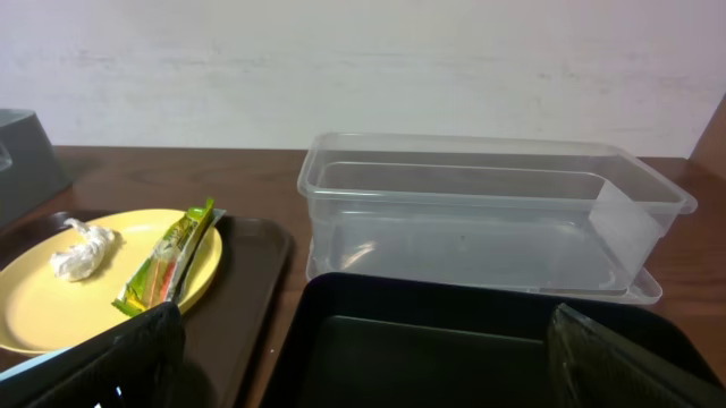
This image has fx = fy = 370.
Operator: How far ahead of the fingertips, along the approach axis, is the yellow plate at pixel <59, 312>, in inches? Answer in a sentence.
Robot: The along-axis distance from the fingertips to the yellow plate at pixel <59, 312> works out to 6.4 in.
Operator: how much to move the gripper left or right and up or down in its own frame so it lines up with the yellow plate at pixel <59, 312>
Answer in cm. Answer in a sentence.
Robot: Aligning the claw with the yellow plate at pixel <59, 312> in the gripper's frame takes 25.0 cm to the left and 13.7 cm down.
